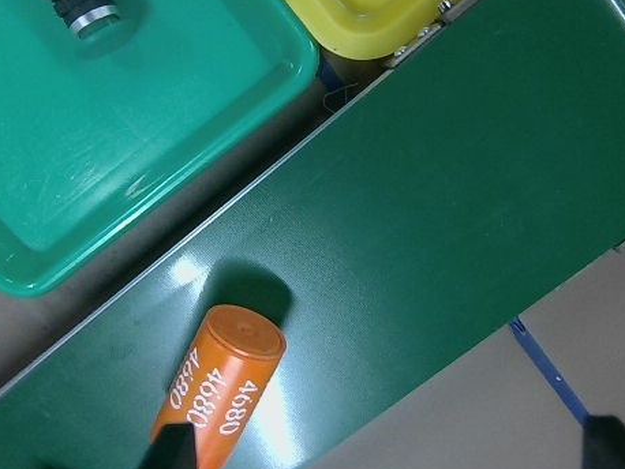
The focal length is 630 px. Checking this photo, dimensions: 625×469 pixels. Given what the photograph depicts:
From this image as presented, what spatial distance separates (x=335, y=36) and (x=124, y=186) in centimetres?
16.3

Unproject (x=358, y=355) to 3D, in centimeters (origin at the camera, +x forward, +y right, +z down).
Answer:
(36.2, 2.6, 6.8)

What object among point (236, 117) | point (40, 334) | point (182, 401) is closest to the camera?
point (182, 401)

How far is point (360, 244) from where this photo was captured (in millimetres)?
343

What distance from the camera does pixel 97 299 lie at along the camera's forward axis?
0.432 meters

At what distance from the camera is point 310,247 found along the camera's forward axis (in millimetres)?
344

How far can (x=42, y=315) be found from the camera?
43.6 cm

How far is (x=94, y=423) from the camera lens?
0.378 meters

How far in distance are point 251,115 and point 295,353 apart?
0.139 meters

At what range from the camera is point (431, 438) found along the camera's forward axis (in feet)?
1.503

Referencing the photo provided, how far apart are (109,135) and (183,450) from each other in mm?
296

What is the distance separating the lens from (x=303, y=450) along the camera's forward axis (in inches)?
14.95

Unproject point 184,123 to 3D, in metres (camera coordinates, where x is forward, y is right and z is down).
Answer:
(0.392, -0.078, -0.069)

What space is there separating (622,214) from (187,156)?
247 millimetres

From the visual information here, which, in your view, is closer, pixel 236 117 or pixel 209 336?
pixel 209 336

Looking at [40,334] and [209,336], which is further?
[40,334]

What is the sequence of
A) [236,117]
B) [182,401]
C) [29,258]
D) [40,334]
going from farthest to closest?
[40,334] > [29,258] > [236,117] > [182,401]

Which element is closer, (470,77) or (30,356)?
(470,77)

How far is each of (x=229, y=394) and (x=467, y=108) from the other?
0.191 meters

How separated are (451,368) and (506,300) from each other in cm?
10.9

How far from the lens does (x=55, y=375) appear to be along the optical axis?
1.212 ft

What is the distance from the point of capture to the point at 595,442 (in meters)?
0.137

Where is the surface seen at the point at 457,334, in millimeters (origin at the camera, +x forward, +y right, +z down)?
(355, 81, 56)
